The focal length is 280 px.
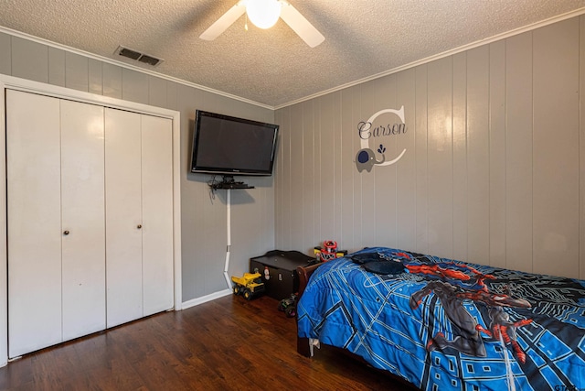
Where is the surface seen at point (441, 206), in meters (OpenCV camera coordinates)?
(1.33, 0.10, 2.48)

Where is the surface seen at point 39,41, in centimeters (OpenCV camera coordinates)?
(-200, -122, 220)

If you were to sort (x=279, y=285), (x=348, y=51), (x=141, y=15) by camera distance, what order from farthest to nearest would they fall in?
1. (x=279, y=285)
2. (x=348, y=51)
3. (x=141, y=15)

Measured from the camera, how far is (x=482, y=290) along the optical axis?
1.67m

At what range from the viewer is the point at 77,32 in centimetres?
210

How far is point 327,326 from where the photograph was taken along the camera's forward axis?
1992mm

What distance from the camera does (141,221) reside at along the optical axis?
9.19ft

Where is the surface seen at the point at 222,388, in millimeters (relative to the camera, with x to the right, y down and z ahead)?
(-461, 1271, 1825)

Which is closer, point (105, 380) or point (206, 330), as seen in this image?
point (105, 380)

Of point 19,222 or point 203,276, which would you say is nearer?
point 19,222

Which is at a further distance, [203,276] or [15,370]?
[203,276]

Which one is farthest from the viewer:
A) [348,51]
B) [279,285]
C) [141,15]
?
[279,285]

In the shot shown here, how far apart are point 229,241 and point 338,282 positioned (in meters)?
1.87

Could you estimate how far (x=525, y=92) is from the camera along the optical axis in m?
2.07

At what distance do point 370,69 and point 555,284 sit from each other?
2230mm

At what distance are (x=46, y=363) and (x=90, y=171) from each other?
1.53 meters

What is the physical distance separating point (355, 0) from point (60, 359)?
3.34 m

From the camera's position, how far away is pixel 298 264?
3.31m

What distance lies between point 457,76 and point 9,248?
3.87 metres

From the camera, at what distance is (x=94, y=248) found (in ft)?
8.28

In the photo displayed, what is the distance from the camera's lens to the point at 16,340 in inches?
84.9

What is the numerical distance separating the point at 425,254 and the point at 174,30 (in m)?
2.81

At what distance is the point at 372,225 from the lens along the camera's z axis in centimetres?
293
